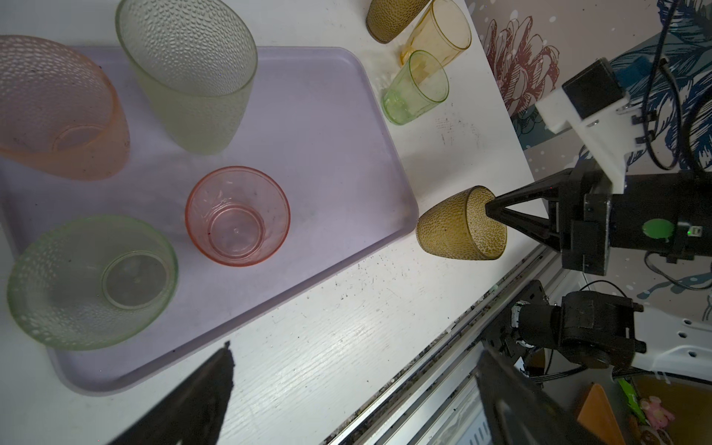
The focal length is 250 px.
fingertip approach distance the tray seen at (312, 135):
272mm
lateral and vertical TCP move to the tray:
49mm left; 31mm up
